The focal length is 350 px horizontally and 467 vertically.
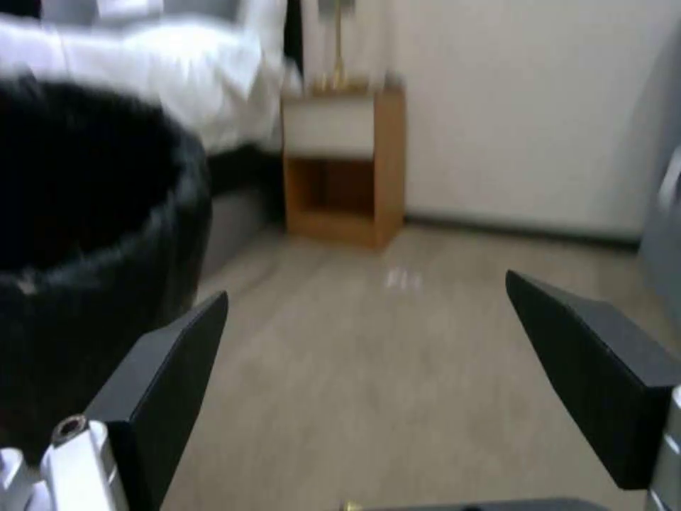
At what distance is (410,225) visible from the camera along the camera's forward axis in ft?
5.007

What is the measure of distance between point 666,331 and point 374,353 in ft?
2.314

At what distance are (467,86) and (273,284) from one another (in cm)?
90.4

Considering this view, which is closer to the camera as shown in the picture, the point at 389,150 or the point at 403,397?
the point at 403,397

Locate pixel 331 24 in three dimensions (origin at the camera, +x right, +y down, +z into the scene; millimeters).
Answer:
(-40, -735, 1496)

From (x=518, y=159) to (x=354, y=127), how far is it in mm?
623

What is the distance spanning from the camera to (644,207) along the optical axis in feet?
3.783

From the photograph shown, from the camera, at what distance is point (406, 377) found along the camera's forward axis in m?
0.741

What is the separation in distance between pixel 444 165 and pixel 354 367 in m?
0.879

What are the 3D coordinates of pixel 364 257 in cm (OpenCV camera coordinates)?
(8.4, 1.5, 125.9)

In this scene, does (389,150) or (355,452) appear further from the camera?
(389,150)

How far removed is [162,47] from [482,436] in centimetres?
106.4

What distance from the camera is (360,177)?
1.472m

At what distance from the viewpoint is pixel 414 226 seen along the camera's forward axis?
150.9 centimetres

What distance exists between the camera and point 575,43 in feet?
3.736

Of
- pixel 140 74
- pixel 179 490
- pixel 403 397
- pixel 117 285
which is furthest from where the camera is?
pixel 140 74

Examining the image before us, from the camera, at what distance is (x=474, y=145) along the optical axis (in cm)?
134.8

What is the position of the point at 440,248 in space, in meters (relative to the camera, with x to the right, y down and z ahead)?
(0.373, -0.013, 1.308)

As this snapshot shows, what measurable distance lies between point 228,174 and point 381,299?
0.643 meters

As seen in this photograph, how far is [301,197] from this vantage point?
1.450 meters

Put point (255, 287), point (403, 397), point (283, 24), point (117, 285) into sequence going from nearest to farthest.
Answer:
point (117, 285) → point (403, 397) → point (255, 287) → point (283, 24)

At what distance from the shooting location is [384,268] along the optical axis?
3.894 ft

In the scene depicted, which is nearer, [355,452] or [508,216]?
[355,452]
